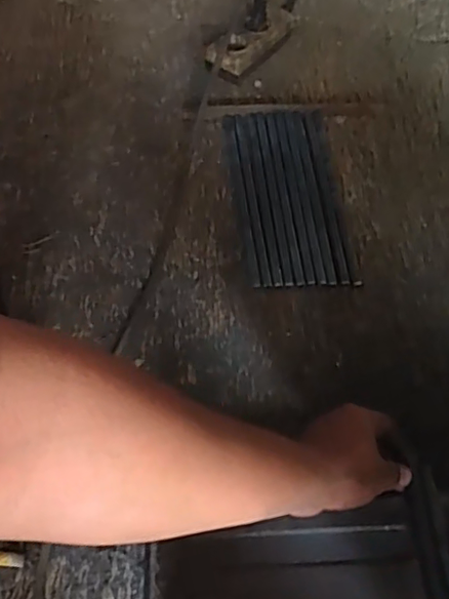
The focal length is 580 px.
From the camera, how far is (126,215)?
2.354ft

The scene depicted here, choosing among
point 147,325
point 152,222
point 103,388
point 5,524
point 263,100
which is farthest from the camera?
point 263,100

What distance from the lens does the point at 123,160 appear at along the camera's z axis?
755 mm

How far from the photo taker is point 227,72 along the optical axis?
2.623ft

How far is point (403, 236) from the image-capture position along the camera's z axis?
2.288ft

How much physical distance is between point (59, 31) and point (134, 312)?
0.50 metres

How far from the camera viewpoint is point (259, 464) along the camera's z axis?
0.34m

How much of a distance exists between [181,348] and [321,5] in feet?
2.00

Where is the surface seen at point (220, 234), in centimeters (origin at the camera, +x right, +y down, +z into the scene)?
(-0.4, -7.8, 69.5)

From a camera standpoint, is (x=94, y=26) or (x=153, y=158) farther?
(x=94, y=26)

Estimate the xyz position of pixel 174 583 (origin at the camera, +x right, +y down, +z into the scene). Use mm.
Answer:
(-39, 219, 448)

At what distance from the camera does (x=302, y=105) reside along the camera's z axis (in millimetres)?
782

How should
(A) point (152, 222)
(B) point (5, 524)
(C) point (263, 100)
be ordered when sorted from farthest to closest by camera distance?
(C) point (263, 100)
(A) point (152, 222)
(B) point (5, 524)

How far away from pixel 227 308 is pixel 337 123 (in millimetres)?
317

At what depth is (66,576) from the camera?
510 mm

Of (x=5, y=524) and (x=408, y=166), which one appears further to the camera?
(x=408, y=166)

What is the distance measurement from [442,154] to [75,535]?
2.213 ft

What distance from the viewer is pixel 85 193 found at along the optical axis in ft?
2.39

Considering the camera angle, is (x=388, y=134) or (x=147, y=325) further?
(x=388, y=134)

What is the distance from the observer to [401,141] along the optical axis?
0.78 meters

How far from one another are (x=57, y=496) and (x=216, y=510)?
11.7cm

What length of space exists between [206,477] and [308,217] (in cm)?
44.6

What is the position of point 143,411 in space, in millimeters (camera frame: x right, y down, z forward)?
(-40, 56, 287)
